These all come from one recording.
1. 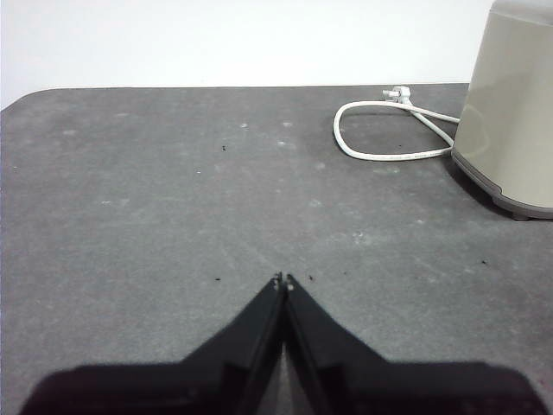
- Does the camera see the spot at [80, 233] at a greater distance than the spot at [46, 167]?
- No
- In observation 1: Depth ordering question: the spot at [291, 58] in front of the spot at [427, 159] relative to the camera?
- No
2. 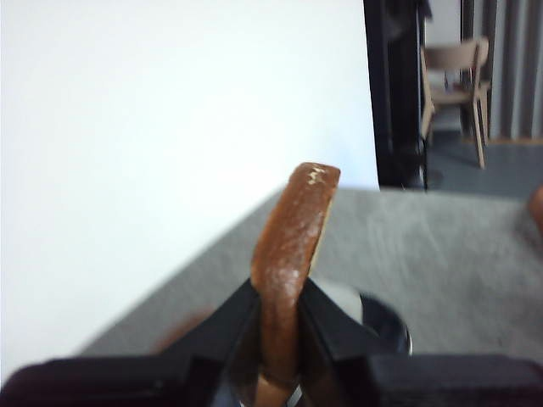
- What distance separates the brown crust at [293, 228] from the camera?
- Around 10.9 centimeters
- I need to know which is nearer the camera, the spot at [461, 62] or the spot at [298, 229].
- The spot at [298, 229]
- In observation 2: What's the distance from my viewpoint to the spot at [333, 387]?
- Around 7.6 centimeters
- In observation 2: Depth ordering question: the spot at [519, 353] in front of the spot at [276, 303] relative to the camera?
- No
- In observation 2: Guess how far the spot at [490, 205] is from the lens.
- Around 75.4 centimeters
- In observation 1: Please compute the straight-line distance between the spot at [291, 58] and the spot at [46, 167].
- Around 46.7 centimeters
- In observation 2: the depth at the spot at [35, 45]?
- Around 50.4 centimeters
